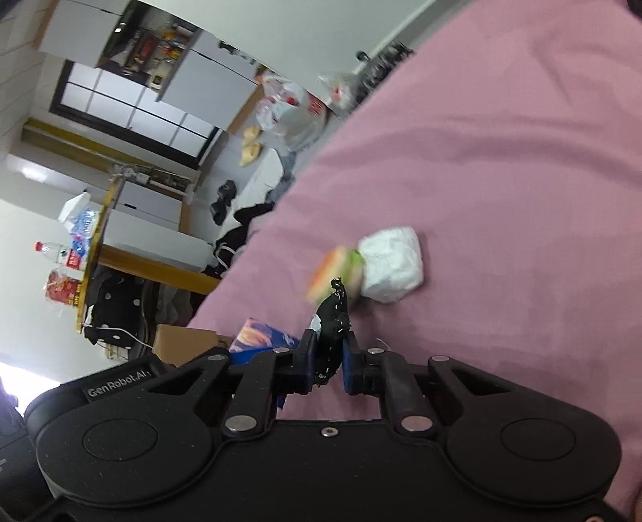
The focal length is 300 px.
1. depth of the surface at (270, 505)
(in metres)
It's 0.035 m away.
2. I'd like the distance from the camera to the surface at (105, 359). (in metres)
Estimated at 1.248 m.
3. What is the direct line distance between the surface at (411, 78) and the surface at (105, 359) (metres)?
Roughly 1.793 m in a straight line.
4. Depth difference? the surface at (239, 68) vs. the surface at (323, 367). (in metres)
1.695 m, approximately.
